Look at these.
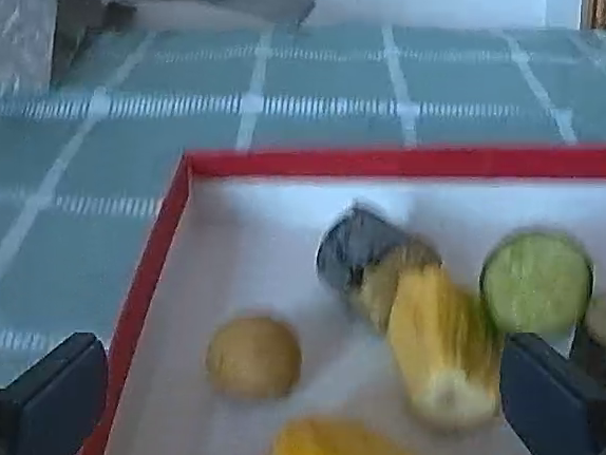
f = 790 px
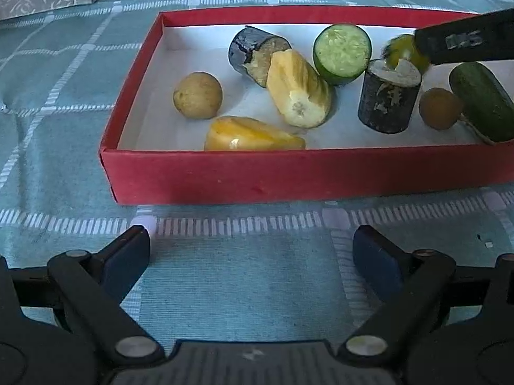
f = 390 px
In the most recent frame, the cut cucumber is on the right.
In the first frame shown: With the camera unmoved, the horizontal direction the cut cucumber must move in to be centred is left.
